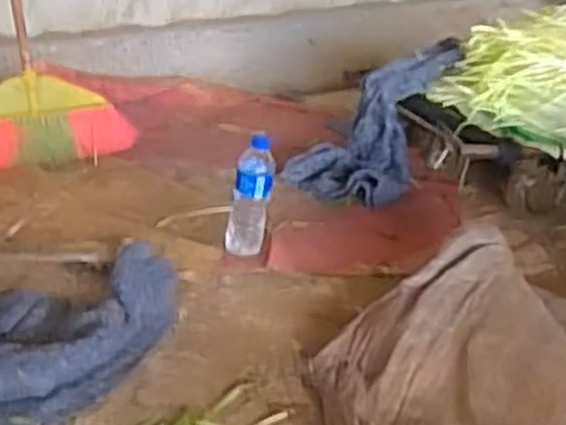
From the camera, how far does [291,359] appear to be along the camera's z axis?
115.7 cm

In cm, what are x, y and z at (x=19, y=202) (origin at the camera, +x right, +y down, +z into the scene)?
(-47.4, -1.9, 142.3)

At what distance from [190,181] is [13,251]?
1.457ft

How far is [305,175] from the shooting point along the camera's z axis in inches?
69.75

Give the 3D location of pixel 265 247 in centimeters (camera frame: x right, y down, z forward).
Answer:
(-3.4, 6.2, 144.5)

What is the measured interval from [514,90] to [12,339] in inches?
48.01

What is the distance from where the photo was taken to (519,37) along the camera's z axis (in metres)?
1.83

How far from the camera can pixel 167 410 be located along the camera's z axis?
1024mm

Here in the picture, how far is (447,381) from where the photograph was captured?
112.6cm

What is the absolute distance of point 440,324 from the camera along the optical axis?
1207 millimetres

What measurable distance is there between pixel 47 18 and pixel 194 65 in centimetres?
44.4

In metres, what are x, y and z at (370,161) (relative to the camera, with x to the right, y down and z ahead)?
(0.194, -0.117, 1.822)

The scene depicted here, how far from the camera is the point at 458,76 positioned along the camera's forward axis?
1858mm

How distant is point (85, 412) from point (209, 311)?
11.81 inches

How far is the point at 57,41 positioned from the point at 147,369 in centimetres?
119.2

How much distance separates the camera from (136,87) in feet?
6.53

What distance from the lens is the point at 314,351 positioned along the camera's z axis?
1.18m
